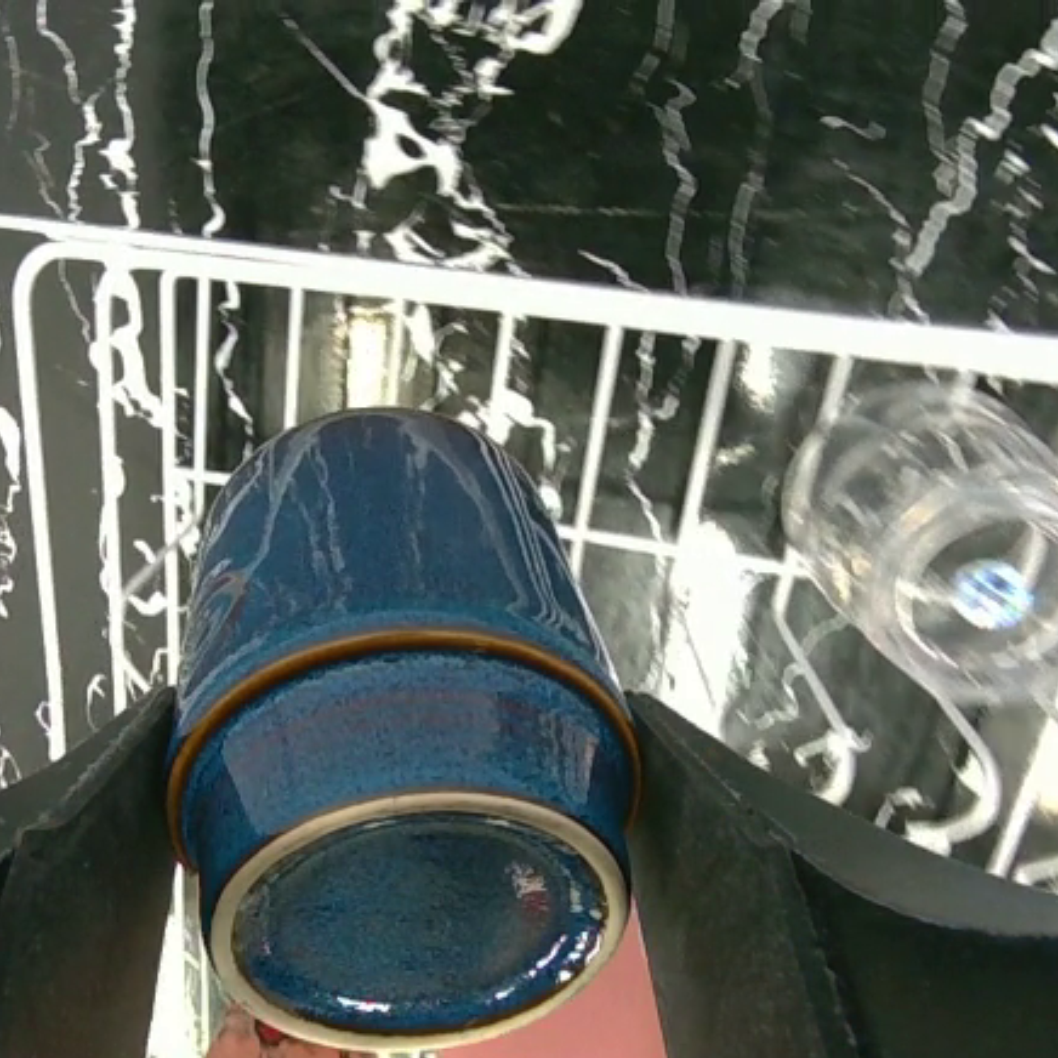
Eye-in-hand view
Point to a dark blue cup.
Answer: <394, 729>
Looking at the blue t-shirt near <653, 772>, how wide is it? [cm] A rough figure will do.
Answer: I can't answer that: there isn't a blue t-shirt in the photo.
